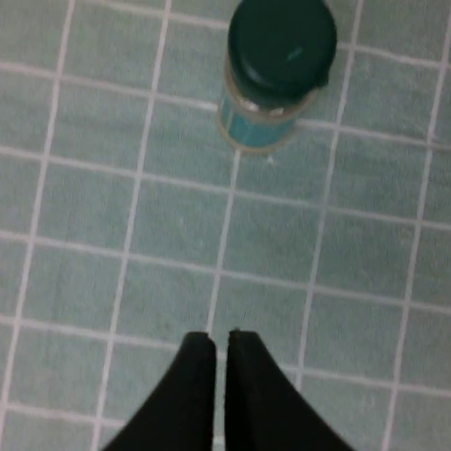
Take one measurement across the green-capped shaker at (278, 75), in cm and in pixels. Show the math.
Physical size ≈ 3.5 cm
Edge pixels: (225, 68), (327, 82)
Size in the image = √((327 - 225)² + (82 - 68)²) = 103 px
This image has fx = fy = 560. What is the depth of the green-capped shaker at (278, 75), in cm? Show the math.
Distance from the camera = focal length × physical size / size in the image = 560 × 3.5 / 103 = 19.0 cm
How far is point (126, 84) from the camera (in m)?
0.29
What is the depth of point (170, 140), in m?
0.29
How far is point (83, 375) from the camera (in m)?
0.28
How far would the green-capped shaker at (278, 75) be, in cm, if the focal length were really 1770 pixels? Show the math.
Distance from the camera = focal length × physical size / size in the image = 1770 × 3.5 / 103 = 60.1 cm
